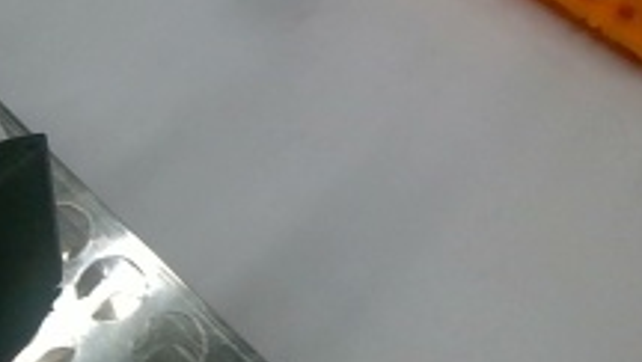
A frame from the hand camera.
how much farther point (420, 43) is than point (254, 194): 6.0 cm
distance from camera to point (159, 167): 28.3 cm
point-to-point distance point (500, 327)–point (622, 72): 17.4 cm
